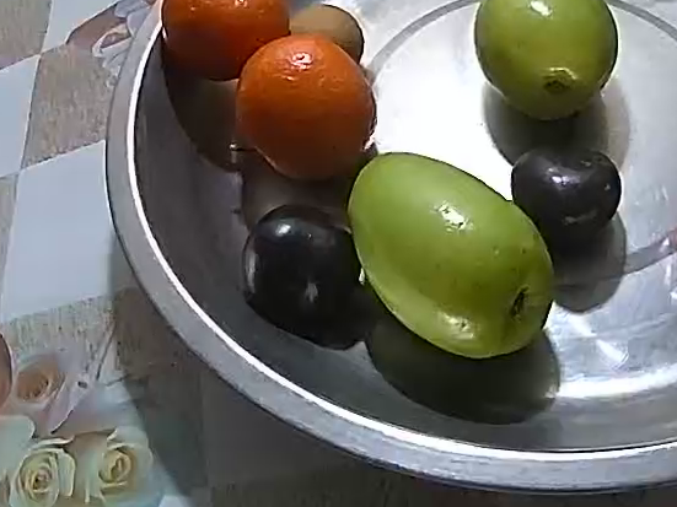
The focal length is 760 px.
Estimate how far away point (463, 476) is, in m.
0.137
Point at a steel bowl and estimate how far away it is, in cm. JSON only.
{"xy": [648, 379], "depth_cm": 17.0}
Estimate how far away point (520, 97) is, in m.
0.188
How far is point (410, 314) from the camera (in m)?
0.165
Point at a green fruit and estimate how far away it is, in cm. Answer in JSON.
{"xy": [456, 258], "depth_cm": 15.6}
